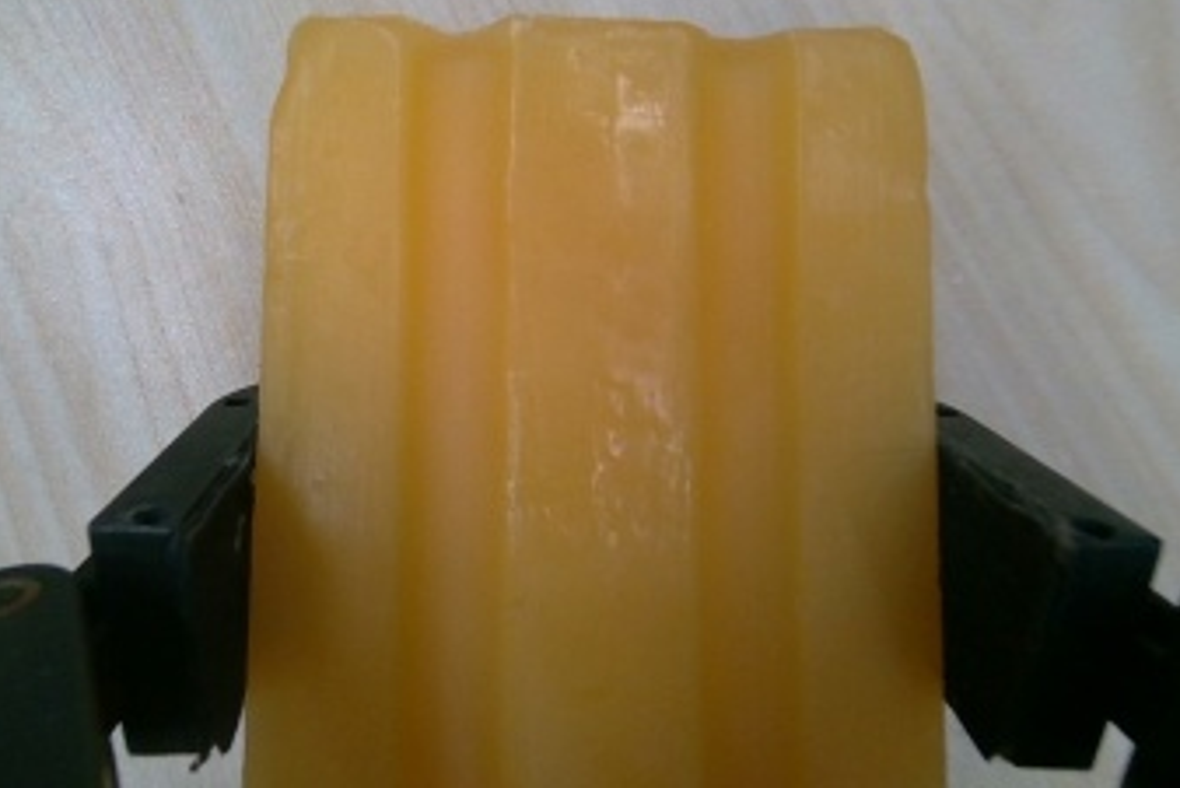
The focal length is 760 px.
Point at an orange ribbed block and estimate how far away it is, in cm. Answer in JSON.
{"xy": [597, 551], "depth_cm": 7.3}
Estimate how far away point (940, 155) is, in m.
0.124
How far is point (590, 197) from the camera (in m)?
0.077
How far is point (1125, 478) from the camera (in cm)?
11.9
